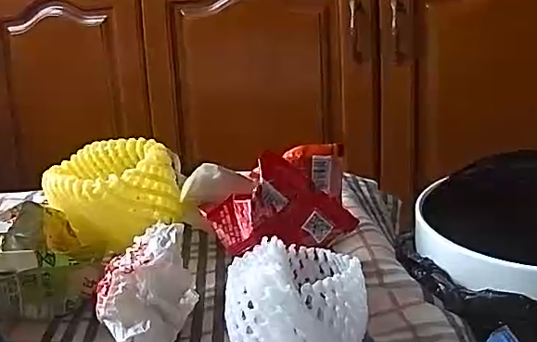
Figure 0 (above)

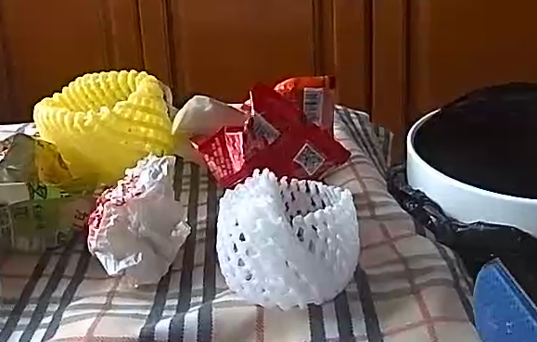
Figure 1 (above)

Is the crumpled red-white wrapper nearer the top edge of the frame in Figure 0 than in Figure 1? No
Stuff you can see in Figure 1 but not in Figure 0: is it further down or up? Down
